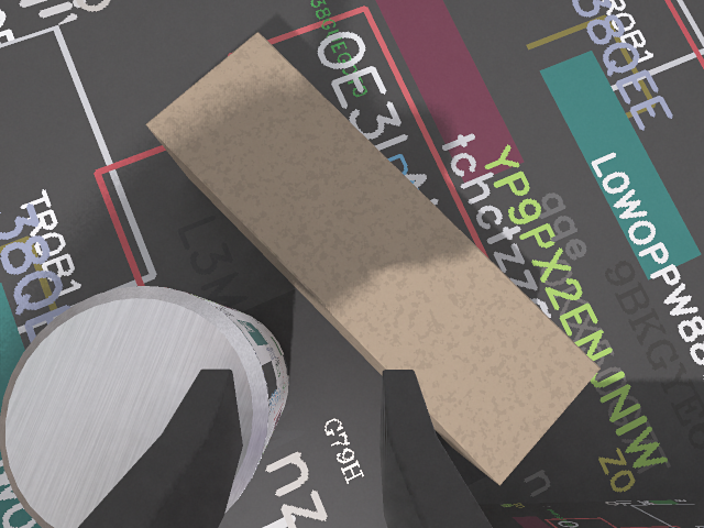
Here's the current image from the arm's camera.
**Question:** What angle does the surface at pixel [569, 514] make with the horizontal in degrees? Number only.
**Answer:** 90

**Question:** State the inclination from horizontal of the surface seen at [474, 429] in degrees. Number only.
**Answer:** 0

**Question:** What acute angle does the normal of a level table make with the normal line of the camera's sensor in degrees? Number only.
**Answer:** 10

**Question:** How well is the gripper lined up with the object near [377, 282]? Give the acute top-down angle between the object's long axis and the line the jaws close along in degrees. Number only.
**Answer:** 45

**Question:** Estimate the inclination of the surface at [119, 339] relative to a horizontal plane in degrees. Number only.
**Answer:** 0

